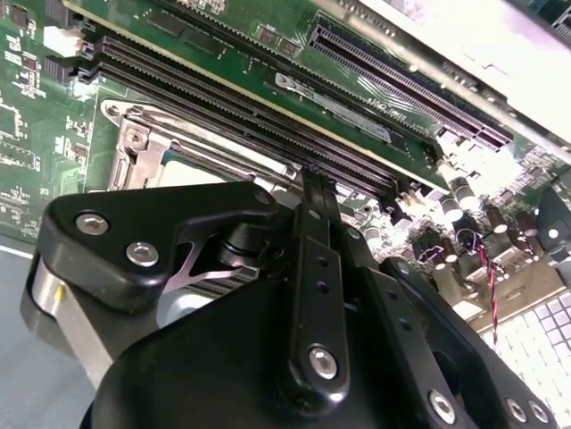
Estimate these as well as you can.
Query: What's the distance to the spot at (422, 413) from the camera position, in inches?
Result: 2.4 inches
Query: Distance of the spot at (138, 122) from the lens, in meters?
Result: 0.147 meters
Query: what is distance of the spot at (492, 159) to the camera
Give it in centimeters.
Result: 15.6 centimeters
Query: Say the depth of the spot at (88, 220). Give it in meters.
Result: 0.073 meters
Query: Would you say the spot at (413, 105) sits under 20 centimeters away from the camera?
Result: yes
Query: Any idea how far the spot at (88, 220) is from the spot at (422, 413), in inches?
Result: 2.9 inches
